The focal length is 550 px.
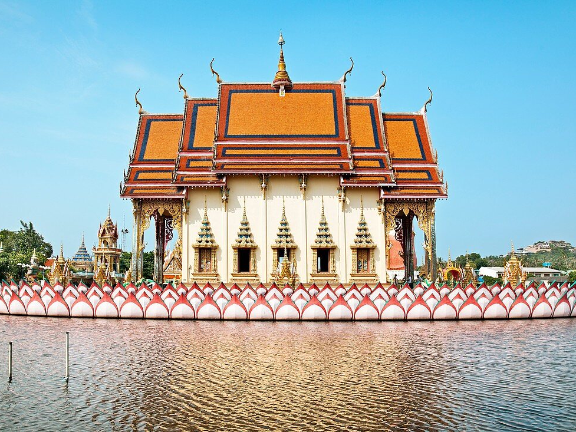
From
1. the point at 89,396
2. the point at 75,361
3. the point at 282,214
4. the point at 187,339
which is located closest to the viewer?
the point at 89,396

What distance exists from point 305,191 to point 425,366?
15.8 meters

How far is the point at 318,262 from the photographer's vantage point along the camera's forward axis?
85.4ft

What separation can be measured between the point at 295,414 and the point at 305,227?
18.0m

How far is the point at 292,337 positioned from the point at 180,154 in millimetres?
14895

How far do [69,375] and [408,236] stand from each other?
75.3 ft

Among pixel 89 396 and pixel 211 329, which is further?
pixel 211 329

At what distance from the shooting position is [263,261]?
2499 centimetres

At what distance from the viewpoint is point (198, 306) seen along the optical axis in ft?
58.6

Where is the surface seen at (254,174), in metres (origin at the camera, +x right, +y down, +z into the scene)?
(-1.50, -1.87, 25.11)

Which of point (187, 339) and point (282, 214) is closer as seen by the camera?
point (187, 339)

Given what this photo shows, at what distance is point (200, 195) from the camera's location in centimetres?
2548

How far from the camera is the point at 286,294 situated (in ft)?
58.4

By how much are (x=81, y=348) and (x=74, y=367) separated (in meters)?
2.13

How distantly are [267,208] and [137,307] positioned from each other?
8814mm

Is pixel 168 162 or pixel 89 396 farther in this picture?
pixel 168 162

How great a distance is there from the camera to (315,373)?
31.4ft

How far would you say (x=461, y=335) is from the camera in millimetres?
14402

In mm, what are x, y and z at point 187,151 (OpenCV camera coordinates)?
(-4820, -3102, 26466)

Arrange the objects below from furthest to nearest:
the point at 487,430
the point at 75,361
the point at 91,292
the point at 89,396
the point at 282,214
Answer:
1. the point at 282,214
2. the point at 91,292
3. the point at 75,361
4. the point at 89,396
5. the point at 487,430

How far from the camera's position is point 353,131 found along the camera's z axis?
2743cm

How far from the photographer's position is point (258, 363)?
34.2 feet

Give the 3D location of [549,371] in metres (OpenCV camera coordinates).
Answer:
(4.70, 2.79, 9.94)
